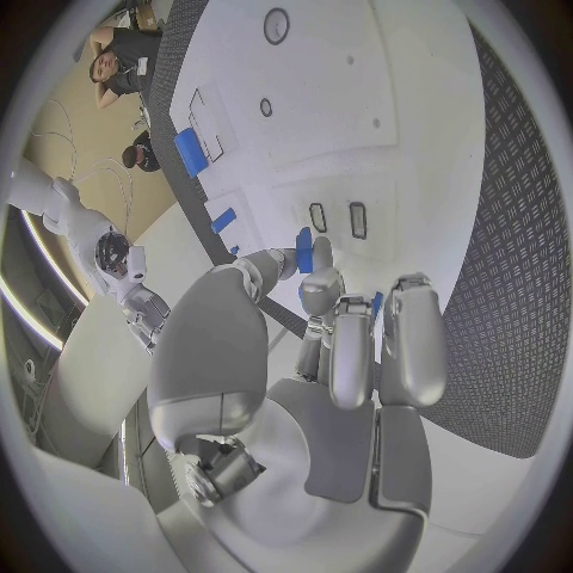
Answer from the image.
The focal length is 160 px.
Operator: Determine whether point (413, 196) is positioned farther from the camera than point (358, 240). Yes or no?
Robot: no
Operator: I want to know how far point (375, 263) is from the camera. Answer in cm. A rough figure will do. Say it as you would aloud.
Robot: thirteen centimetres
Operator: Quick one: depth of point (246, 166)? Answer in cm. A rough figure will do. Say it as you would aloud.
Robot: sixteen centimetres
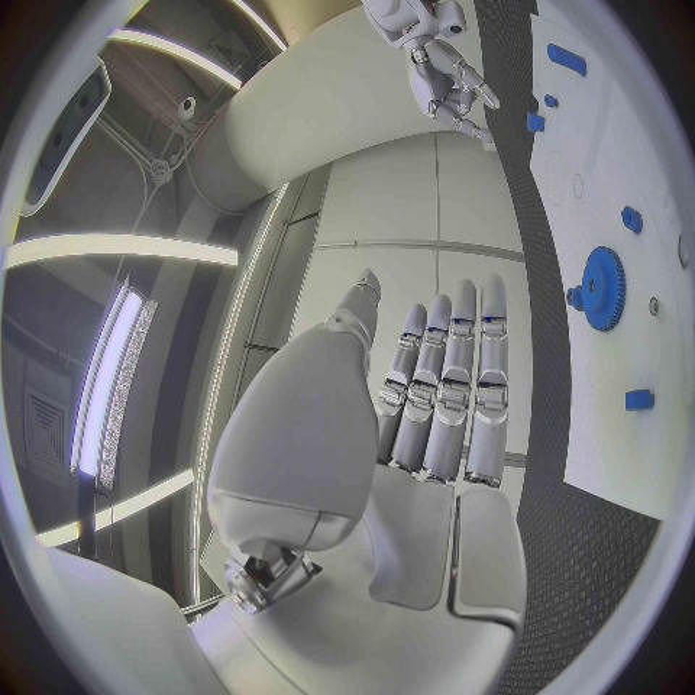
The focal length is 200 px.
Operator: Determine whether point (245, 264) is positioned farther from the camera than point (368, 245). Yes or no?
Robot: yes
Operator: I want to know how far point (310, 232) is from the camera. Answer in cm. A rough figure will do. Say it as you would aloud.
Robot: one hundred sixty-nine centimetres
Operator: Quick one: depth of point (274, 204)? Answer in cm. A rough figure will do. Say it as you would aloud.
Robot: one hundred sixty-four centimetres
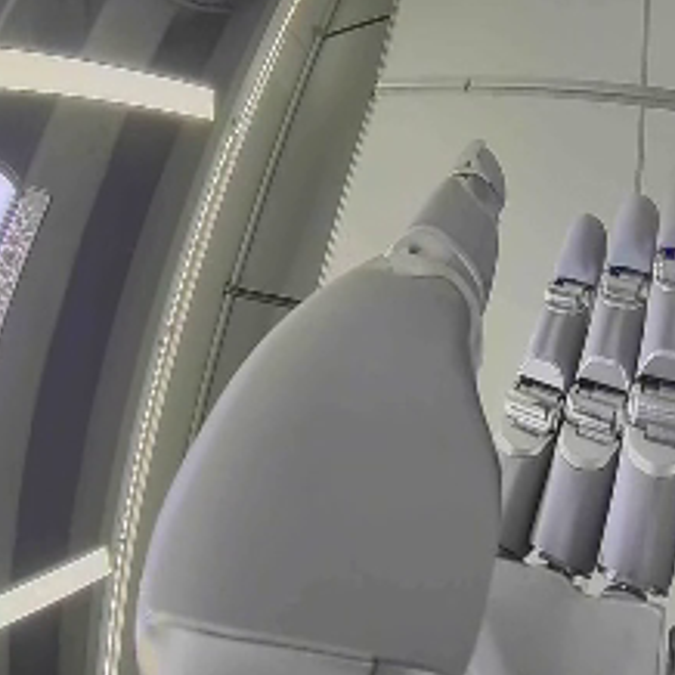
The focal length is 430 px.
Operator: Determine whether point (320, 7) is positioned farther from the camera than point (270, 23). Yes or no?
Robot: yes
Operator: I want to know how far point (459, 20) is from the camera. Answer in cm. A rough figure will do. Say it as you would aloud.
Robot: one hundred twelve centimetres
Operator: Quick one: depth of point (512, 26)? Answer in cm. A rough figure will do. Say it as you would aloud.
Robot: one hundred centimetres
